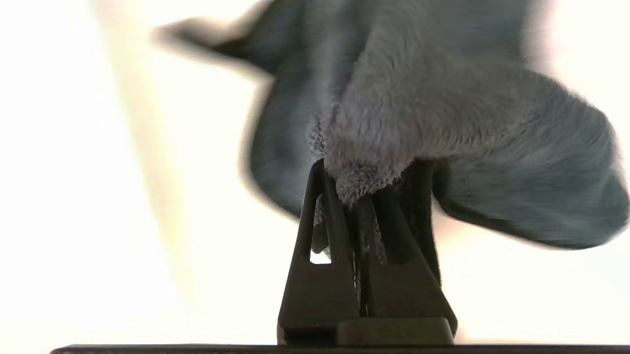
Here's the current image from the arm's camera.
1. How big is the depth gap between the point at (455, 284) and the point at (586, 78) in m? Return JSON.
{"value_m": 0.053}
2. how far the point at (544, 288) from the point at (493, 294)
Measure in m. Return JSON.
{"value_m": 0.027}
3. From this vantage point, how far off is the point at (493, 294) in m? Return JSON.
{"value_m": 0.192}
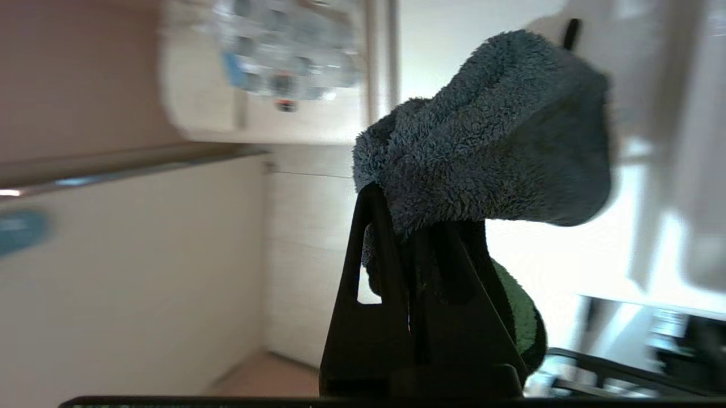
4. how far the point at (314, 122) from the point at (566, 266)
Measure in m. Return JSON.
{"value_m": 0.701}
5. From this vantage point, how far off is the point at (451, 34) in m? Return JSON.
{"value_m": 0.340}
